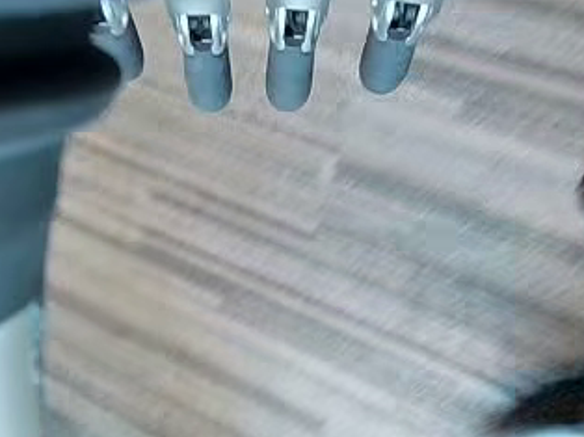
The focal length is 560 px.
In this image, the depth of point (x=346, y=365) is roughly 26.3 inches.
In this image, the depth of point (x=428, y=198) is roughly 23.6 inches.
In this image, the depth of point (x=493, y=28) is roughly 21.6 inches.
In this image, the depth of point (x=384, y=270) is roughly 24.8 inches.
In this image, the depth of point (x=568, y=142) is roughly 21.4 inches.
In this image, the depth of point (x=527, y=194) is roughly 22.2 inches.
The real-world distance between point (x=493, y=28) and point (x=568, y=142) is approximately 5.0 inches.
